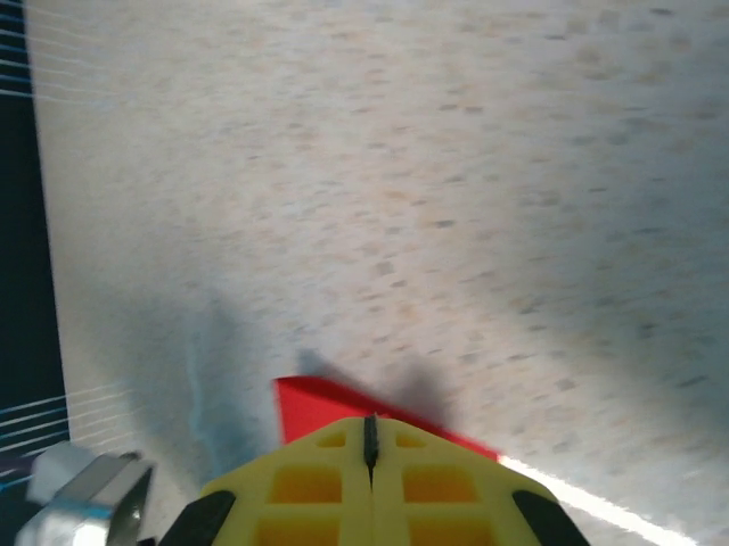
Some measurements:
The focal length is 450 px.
lens-to-pixel 142,366 distance - 35.3 cm
closer: pixel 607,112 or pixel 345,346 - Pixel 607,112
pixel 448,139 z distance from camera - 12.6 cm
pixel 614,48 range from camera - 9.4 cm
pixel 345,346 ↔ pixel 614,48 distance - 12.2 cm
